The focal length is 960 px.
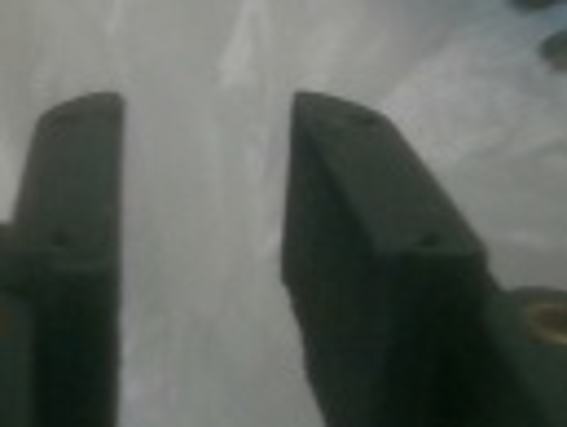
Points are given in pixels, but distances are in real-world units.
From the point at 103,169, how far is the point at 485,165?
9.2 centimetres

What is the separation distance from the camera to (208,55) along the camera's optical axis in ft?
0.57

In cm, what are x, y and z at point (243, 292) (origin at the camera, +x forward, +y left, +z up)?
(15.8, 0.7, -1.3)

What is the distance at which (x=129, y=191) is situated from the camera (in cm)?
16.3

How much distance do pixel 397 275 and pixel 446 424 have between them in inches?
0.52

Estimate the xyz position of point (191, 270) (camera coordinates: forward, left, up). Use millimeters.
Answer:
(159, 16, -9)

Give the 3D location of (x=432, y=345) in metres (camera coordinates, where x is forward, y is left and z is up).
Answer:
(0.079, -0.011, -0.010)

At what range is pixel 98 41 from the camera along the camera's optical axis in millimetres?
173

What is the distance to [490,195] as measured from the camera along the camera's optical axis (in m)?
0.17

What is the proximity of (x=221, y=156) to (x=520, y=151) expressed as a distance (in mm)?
50

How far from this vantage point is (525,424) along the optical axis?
6.7 centimetres

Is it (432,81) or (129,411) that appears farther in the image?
(432,81)

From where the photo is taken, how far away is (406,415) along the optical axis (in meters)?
0.08

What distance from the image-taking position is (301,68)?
0.17 m

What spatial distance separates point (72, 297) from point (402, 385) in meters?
0.03

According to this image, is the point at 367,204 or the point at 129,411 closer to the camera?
the point at 367,204

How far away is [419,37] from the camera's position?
0.17 m

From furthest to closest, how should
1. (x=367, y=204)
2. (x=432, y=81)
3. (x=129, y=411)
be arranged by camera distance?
(x=432, y=81)
(x=129, y=411)
(x=367, y=204)

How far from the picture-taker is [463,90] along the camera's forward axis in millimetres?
172

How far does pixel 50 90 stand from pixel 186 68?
25 millimetres

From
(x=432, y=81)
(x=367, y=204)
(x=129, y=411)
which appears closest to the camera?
(x=367, y=204)

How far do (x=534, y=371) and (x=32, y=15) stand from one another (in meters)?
0.13
